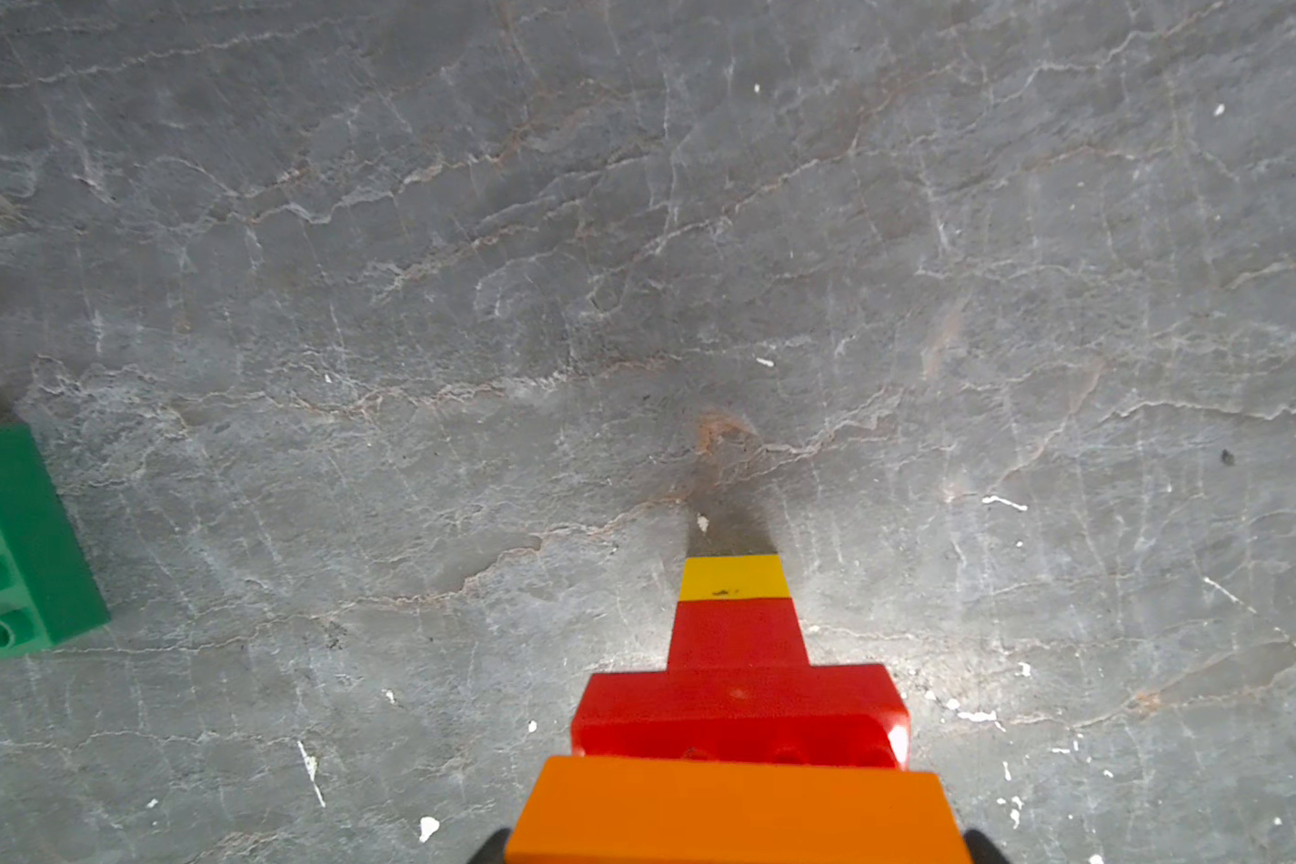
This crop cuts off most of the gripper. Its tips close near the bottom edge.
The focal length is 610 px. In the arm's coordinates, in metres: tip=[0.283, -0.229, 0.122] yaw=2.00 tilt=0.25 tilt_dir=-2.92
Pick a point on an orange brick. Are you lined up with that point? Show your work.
Orange brick: at (737, 806)
Spot straight below the gripper: (738, 852)
Error right in the image ≈ 0.000 m
Error up in the image ≈ 0.011 m
Image right, in the arm's axes = (cos(yaw), sin(yaw)) = (cos(2.00), sin(2.00)) = (-0.416, 0.909)
Image up, in the arm's axes = (-sin(yaw), cos(yaw)) = (-0.909, -0.416)
Move = error right * image right + error up * image up = 0.000 * (-0.416, 0.909) + 0.011 * (-0.909, -0.416) = (-0.010, -0.005) m
New position = tip + move = (0.283, -0.229) + (-0.010, -0.005) = (0.273, -0.234) m
Distance to move = sqrt((-0.010)^2 + (-0.005)^2) = 0.011 m
Lined up (within 0.02 m)? 0.011 < 0.02, so yes
